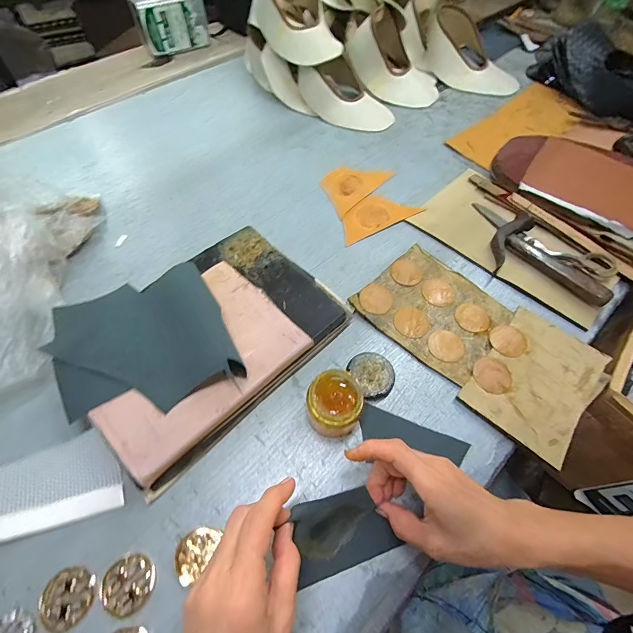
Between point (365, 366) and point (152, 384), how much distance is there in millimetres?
240

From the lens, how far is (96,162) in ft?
2.074

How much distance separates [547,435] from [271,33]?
0.843 m

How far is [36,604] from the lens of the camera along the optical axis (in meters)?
0.305

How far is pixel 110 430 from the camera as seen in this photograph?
13.60 inches

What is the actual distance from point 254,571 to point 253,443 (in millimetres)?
164

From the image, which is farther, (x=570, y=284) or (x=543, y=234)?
(x=543, y=234)

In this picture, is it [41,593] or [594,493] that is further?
[594,493]

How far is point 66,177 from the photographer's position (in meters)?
0.603

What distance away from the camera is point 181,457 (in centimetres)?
34.9

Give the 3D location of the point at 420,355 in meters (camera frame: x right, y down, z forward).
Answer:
(0.131, 0.049, 0.437)

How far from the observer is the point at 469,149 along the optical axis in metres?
0.675

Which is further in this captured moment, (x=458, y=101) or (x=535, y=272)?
(x=458, y=101)

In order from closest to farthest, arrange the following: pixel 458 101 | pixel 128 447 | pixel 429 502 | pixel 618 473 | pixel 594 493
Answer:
pixel 429 502, pixel 128 447, pixel 618 473, pixel 594 493, pixel 458 101

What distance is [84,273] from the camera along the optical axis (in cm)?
48.7

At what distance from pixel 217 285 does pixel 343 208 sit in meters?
0.267

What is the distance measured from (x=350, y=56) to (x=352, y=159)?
9.96 inches

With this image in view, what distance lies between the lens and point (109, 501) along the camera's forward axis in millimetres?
346

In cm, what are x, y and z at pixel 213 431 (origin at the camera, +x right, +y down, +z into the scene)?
(-10.8, 12.0, 36.1)

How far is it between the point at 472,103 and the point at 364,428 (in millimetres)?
754

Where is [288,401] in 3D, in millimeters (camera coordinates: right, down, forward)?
(-33, 101, 408)

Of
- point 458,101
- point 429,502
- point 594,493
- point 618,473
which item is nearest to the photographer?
point 429,502

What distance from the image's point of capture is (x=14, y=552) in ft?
1.057
